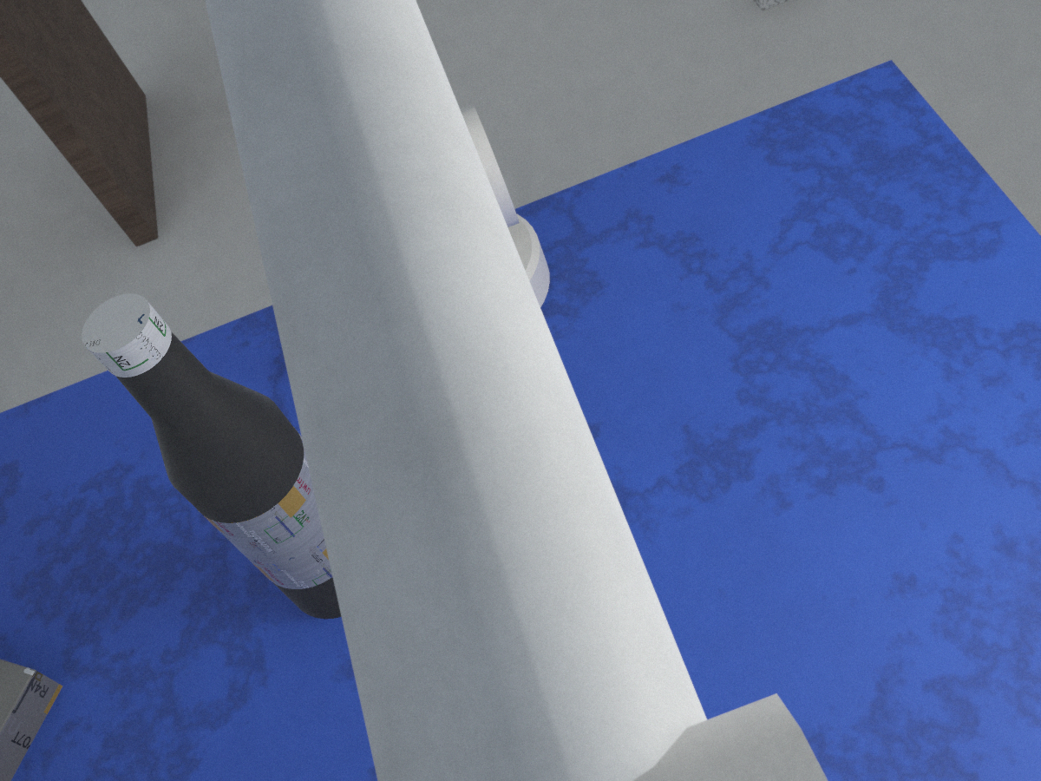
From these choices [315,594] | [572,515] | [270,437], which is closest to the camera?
[572,515]

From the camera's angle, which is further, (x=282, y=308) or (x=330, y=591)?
(x=330, y=591)

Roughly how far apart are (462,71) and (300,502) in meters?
1.554

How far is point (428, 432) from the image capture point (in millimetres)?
189

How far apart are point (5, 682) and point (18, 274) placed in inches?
59.82

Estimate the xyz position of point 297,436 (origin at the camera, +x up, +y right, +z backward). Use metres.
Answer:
(-0.022, -0.107, -0.522)

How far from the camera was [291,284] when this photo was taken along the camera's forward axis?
0.222 m

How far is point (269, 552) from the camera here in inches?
21.00

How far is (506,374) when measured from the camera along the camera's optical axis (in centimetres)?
19.8

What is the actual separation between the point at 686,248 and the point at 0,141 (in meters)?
1.955

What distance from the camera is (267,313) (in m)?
0.749

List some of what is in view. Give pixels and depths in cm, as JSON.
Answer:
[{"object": "bottle", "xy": [222, 449], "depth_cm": 47.8}]

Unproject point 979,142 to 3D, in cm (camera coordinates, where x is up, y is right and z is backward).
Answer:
(35.4, 65.6, -154.5)

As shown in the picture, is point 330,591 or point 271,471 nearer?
point 271,471

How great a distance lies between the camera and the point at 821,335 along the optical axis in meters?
0.623

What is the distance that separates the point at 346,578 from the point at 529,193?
5.154ft

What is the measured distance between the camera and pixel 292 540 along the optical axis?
531 mm

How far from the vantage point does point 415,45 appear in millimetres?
263
